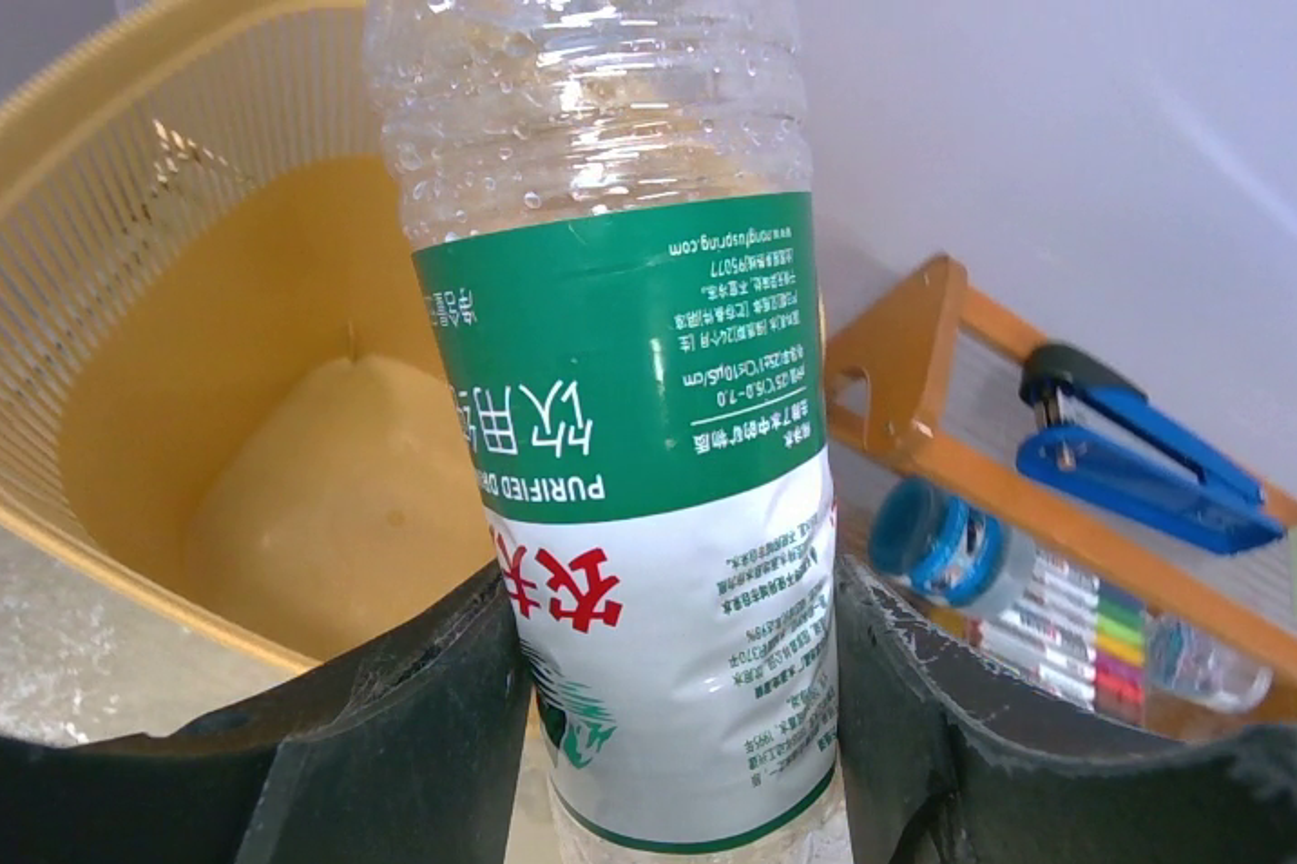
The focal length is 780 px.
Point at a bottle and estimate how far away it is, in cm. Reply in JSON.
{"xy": [598, 153], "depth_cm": 8.6}
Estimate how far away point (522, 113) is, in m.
0.085
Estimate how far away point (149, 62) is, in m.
0.245
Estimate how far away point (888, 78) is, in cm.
33.6
